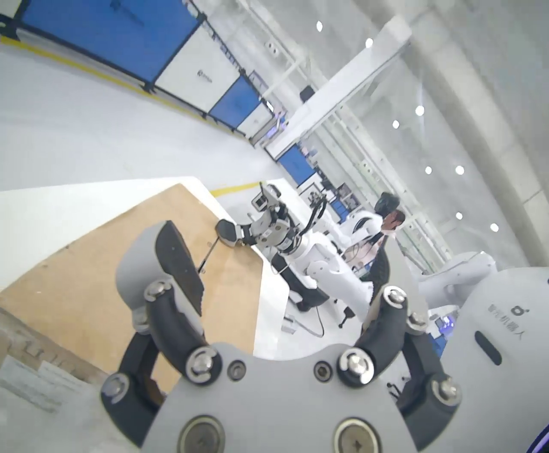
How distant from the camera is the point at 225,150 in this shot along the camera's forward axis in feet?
12.391

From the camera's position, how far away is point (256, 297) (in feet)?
1.174

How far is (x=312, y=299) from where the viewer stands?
2108mm

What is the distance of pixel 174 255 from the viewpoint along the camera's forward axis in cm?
9.4

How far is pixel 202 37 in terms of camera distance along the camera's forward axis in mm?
2445

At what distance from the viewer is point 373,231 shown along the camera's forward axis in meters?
1.929

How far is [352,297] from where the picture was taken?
482 mm

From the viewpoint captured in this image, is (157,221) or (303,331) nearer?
(157,221)

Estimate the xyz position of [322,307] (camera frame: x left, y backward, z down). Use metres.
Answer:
(-0.576, -2.763, 1.097)

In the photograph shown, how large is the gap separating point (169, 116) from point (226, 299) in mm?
3224

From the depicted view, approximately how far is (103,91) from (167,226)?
2.727 m

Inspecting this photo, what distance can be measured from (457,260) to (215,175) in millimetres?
2721

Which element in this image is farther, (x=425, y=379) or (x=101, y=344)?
(x=101, y=344)

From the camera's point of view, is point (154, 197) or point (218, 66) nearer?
point (154, 197)

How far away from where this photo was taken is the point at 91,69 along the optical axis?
186.5 centimetres

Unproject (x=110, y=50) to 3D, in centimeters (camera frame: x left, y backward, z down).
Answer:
(170.3, -187.6, -175.8)

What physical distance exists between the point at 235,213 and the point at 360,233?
144.0 cm

